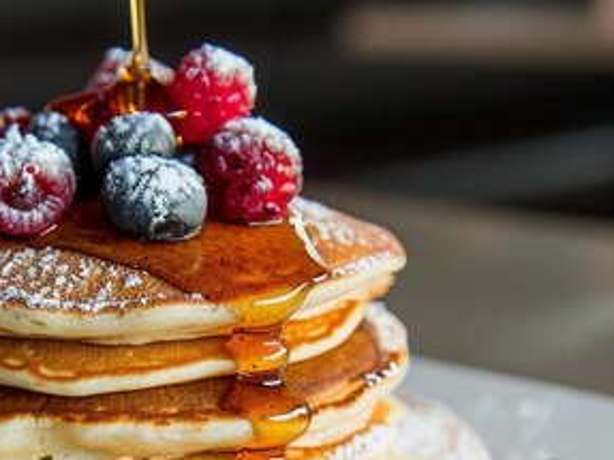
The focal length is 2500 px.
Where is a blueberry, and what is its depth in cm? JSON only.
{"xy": [155, 197], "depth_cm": 44.2}
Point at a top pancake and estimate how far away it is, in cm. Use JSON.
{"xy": [114, 274], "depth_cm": 44.3}
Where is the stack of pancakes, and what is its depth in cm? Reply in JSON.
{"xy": [118, 426], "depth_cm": 44.4}
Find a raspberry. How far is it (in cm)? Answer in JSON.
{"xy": [22, 185], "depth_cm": 45.1}
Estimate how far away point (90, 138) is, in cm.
47.1
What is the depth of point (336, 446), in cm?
46.9
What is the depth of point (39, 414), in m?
0.45
